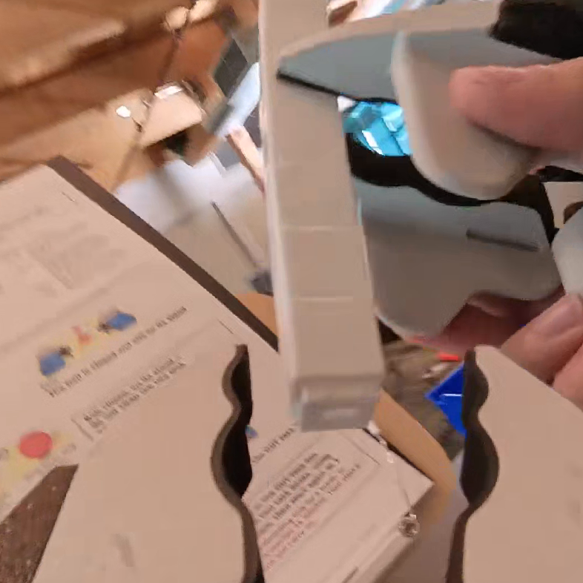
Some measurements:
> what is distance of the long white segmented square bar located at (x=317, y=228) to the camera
0.143 metres.
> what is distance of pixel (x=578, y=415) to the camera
0.094 metres.
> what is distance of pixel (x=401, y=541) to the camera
0.348 metres.
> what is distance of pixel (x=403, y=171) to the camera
0.188 metres.
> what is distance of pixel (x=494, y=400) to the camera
0.101 metres.
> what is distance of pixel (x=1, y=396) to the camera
0.410 metres.
